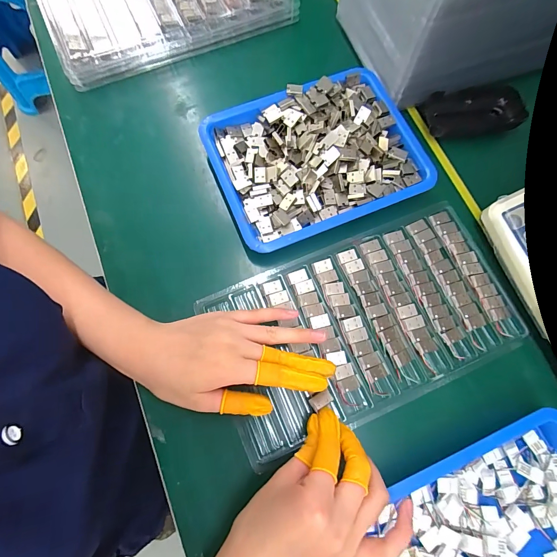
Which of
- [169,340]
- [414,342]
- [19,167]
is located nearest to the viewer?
[169,340]

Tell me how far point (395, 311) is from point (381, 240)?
7.6 centimetres

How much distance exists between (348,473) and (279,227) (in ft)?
0.742

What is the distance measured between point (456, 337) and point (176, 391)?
261mm

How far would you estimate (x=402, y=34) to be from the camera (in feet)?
1.053

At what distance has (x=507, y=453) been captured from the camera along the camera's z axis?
28.8 cm

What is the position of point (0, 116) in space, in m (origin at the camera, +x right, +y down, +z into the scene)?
(-1.111, -0.645, 1.301)

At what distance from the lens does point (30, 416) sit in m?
0.186

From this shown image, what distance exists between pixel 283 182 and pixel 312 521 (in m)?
0.292

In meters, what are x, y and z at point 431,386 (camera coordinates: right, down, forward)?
(0.144, 0.103, 0.308)

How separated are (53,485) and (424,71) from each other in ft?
1.525

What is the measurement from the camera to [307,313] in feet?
1.045

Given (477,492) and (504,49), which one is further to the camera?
(504,49)

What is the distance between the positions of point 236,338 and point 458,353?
8.38 inches

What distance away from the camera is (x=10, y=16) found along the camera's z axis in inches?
48.66

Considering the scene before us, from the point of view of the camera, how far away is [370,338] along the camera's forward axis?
0.315 m

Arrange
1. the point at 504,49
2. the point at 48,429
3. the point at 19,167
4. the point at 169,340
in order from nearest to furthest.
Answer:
the point at 48,429
the point at 169,340
the point at 504,49
the point at 19,167

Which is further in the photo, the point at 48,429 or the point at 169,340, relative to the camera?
the point at 169,340

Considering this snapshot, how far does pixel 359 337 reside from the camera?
12.34 inches

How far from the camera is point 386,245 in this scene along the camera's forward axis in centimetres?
34.1

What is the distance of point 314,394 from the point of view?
11.65 inches

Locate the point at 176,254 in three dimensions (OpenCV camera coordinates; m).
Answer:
(-0.108, -0.025, 0.346)

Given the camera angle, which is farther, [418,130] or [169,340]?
[418,130]
